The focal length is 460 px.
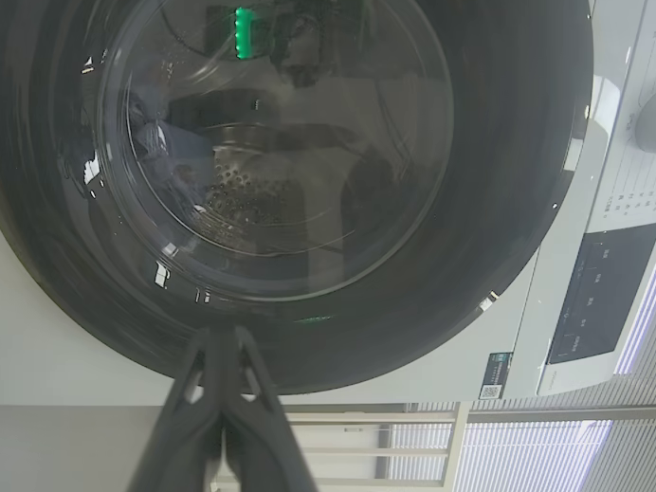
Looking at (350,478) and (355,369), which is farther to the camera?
(350,478)

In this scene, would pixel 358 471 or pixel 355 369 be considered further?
pixel 358 471

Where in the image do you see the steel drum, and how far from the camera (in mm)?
(236, 199), 434 mm

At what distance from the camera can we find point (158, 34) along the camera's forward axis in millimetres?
367

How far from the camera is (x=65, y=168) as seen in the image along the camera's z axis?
1.212ft

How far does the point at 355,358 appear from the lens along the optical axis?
45.9cm

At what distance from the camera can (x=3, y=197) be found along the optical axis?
0.36 metres

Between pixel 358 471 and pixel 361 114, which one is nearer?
pixel 361 114

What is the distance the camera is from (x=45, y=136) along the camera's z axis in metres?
0.35

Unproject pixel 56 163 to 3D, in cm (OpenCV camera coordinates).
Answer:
(-22.8, -7.2, 36.4)

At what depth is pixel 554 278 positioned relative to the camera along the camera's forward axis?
48.4 cm

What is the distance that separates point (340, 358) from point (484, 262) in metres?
0.16

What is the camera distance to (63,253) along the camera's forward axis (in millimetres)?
389

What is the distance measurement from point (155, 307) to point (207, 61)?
0.23m

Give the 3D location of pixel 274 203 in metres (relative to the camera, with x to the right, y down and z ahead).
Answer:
(-0.049, -0.039, 0.437)

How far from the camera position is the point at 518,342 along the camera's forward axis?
0.51m

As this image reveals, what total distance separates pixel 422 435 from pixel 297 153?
5.854 ft

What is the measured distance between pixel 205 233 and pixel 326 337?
158 millimetres
